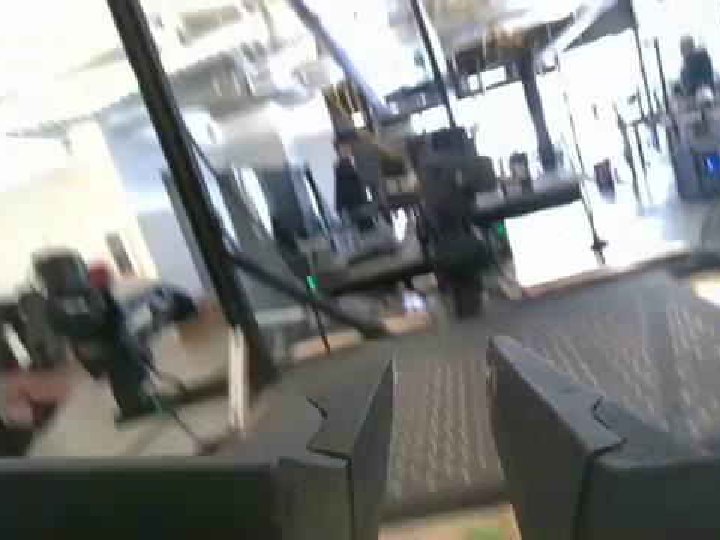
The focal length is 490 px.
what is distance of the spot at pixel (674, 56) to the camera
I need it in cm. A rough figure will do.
Roughly 402 cm

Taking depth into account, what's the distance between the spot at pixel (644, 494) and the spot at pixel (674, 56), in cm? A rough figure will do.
Roughly 517 cm

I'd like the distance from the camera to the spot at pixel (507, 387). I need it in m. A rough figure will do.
Roughly 0.09 m

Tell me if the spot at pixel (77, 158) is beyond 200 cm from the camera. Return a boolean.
True

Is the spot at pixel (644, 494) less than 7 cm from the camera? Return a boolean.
True

